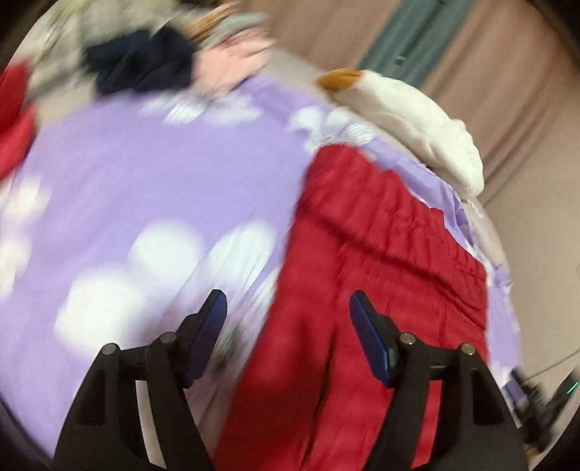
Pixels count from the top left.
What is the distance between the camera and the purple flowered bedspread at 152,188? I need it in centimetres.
20.5
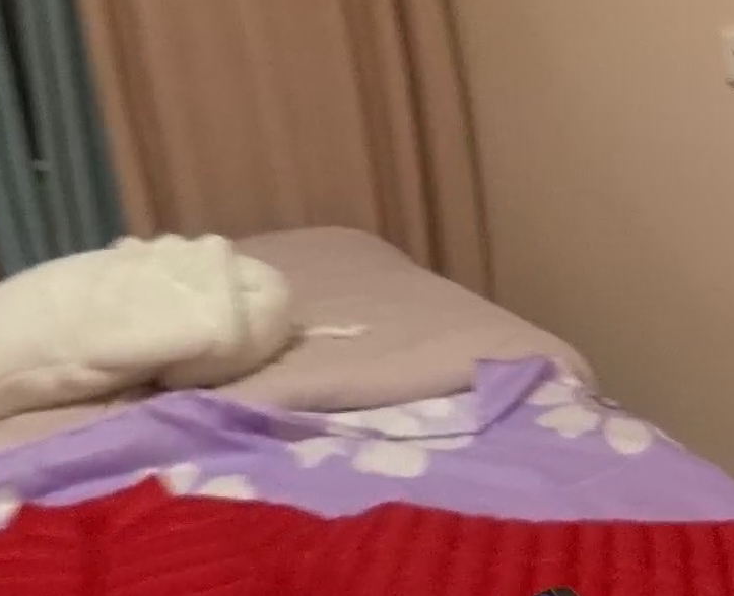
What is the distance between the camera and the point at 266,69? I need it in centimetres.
139.0
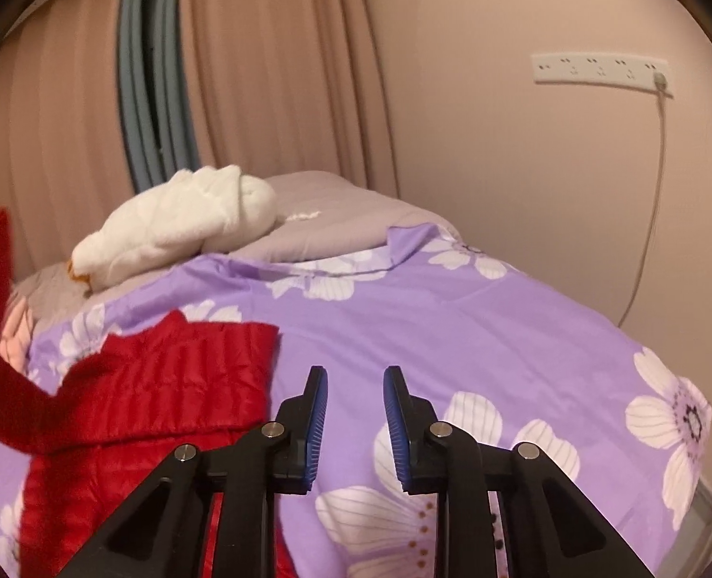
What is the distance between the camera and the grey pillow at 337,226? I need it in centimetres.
59.0
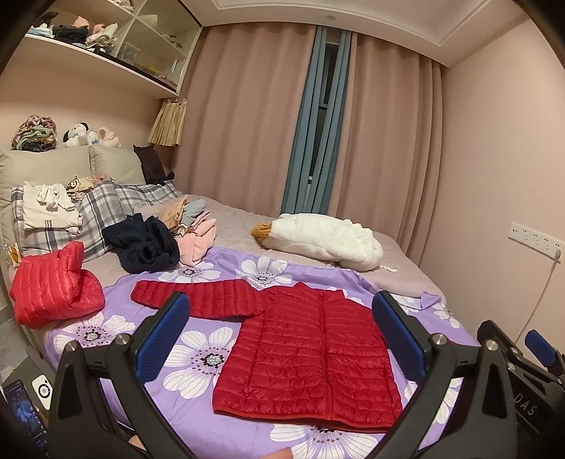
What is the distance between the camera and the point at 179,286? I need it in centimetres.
61.5
